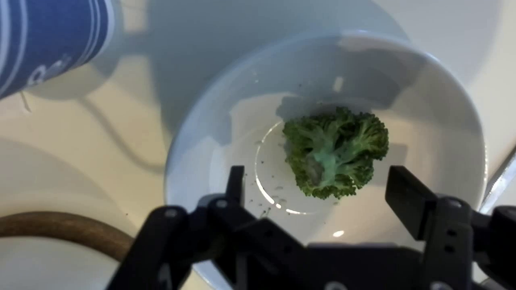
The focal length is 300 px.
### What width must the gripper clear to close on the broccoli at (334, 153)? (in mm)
63 millimeters

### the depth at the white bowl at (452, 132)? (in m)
0.169 meters

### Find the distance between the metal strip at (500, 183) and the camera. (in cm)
23.0 centimeters

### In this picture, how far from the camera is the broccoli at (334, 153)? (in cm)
16.8 centimeters

